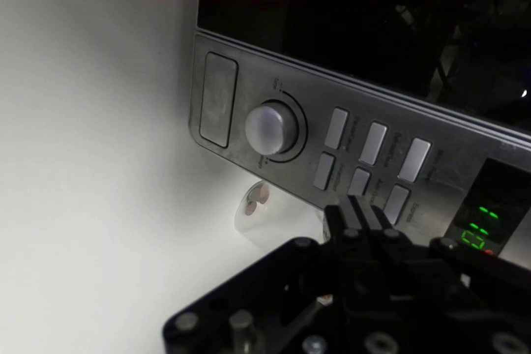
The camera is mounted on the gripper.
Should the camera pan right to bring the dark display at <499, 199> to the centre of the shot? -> yes
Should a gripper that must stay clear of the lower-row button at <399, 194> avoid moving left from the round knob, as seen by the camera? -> no
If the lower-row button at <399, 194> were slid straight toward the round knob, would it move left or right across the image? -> left
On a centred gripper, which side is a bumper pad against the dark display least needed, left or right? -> left
